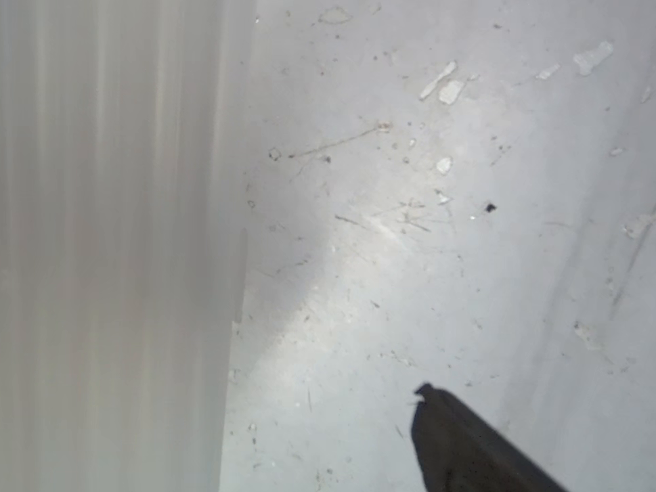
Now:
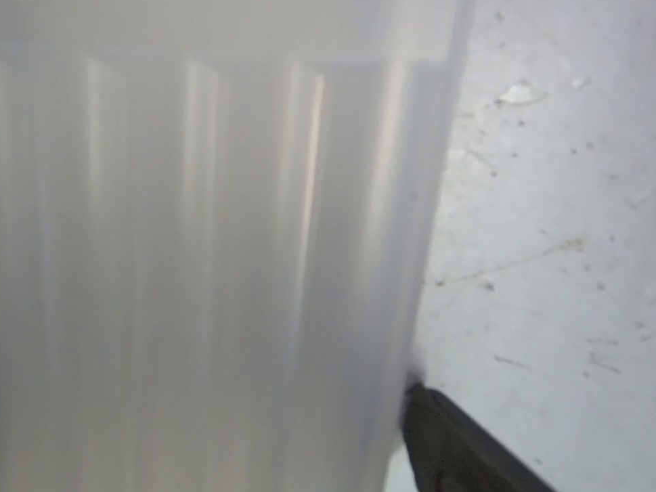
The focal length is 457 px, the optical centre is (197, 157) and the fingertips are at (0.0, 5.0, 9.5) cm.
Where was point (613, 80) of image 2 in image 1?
[397, 7]
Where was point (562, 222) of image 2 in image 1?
[373, 110]
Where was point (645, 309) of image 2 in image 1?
[439, 179]
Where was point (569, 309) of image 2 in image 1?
[385, 178]
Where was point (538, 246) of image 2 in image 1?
[358, 128]
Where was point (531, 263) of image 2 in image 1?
[354, 142]
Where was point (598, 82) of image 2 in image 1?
[386, 8]
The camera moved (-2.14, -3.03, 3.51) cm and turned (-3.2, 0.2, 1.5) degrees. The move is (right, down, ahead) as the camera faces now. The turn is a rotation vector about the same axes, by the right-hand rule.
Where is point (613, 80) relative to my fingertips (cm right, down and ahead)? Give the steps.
In image 1: (397, 7)
Lens distortion: small
Corrected for the turn = (397, 7) rotated by (3.2, -0.2, -1.5) degrees = (395, -27)
Disparity in x = 395 − 613 = -218 px
Pixels from centre = 395 − 197 = 198 px
Depth = (focal length × move right − pixels from centre × move ahead) / disparity = (457 × (-2.14) − 198 × 3.51) / (-218) = (-977.98 − 694.98) / (-218) = -1672.96 / (-218) = 7.7 cm
Right of the camera = (x − centre x) × depth / focal length = (613 − 197) × 7.7 / 457 = 7.0 cm
Down from the camera = (y − centre y) × depth / focal length = (80 − 157) × 7.7 / 457 = -1.3 cm
Offset = (right, down, depth) − fingertips = (7.0, -1.3, 7.7) − (0.0, 5.0, 9.5) = (7.0, -6.3, -1.8) cm
Would the fingertips close on that exact spot? no
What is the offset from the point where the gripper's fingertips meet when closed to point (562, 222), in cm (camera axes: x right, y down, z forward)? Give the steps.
In image 1: (373, 110)
Lens distortion: small
Corrected for the turn = (373, 110) rotated by (3.2, -0.2, -1.5) degrees = (371, 79)
Disparity in x = 371 − 562 = -191 px
Pixels from centre = 371 − 197 = 174 px
Depth = (focal length × move right − pixels from centre × move ahead) / disparity = (457 × (-2.14) − 174 × 3.51) / (-191) = (-977.98 − 610.74) / (-191) = -1588.72 / (-191) = 8.3 cm
Right of the camera = (x − centre x) × depth / focal length = (562 − 197) × 8.3 / 457 = 6.6 cm
Down from the camera = (y − centre y) × depth / focal length = (222 − 157) × 8.3 / 457 = 1.2 cm
Offset = (right, down, depth) − fingertips = (6.6, 1.2, 8.3) − (0.0, 5.0, 9.5) = (6.6, -3.8, -1.2) cm
Would the fingertips close on that exact spot? no
